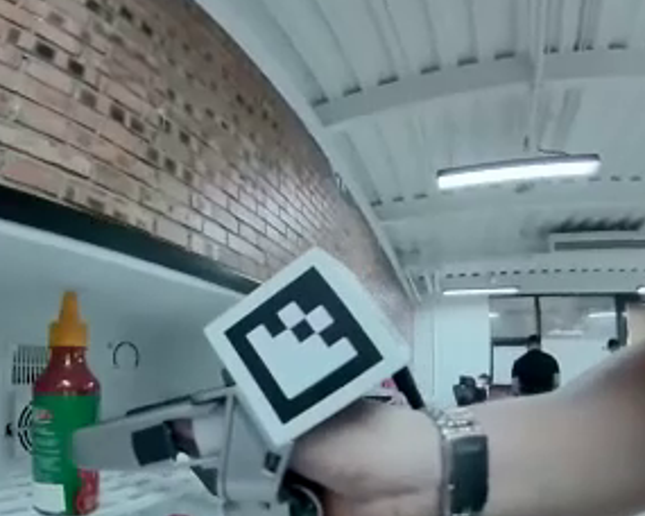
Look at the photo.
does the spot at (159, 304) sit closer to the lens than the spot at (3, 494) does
nope

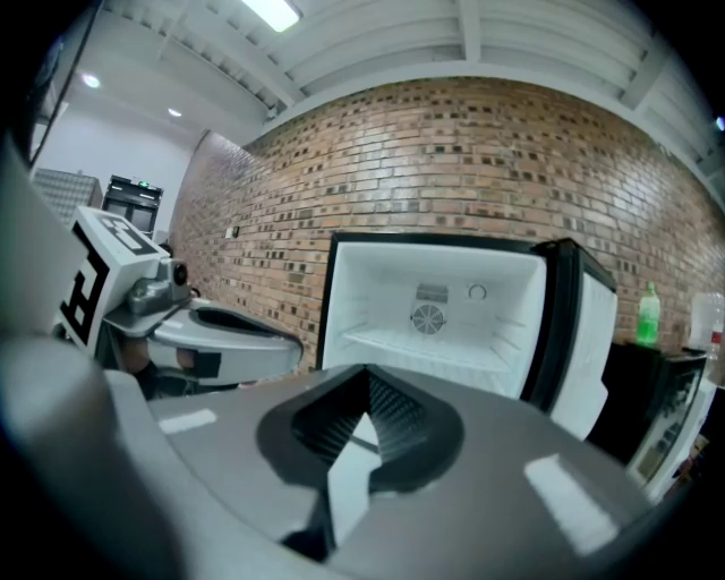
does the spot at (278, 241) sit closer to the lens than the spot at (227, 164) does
yep

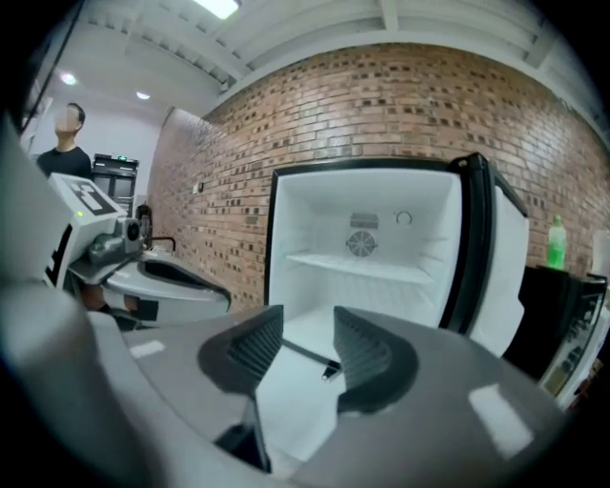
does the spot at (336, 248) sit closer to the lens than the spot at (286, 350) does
nope

